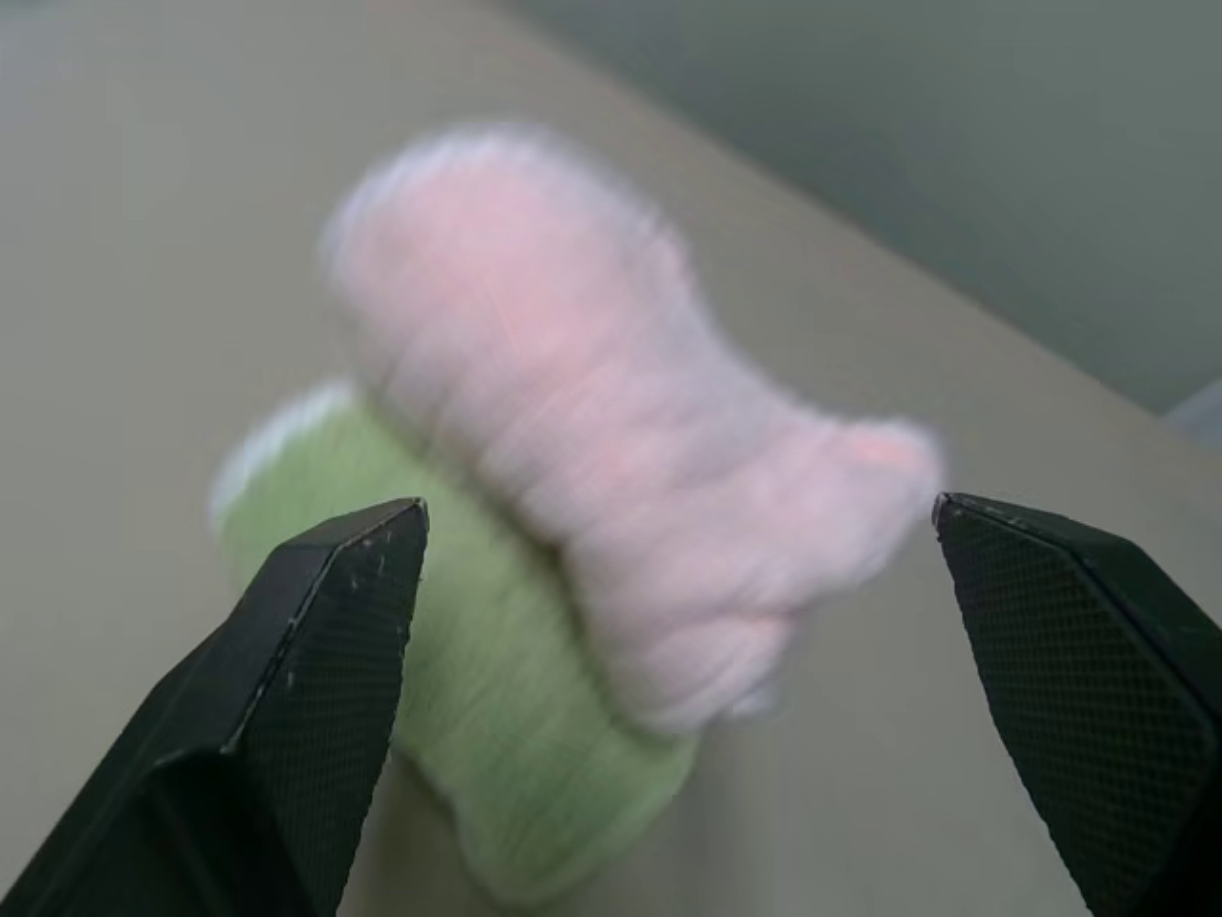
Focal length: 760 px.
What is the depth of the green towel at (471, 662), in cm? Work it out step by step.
Actual span ~ 12.2 cm
Edges: (278, 417), (619, 850)
Span in the image = sqrt((619 - 278)**2 + (850 - 417)**2) = 551 px
Depth = focal length * actual span / span in the image = 760 * 12.2 / 551 = 16.8 cm
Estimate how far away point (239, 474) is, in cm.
17.1
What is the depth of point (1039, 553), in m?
0.081
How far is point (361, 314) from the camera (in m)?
0.133
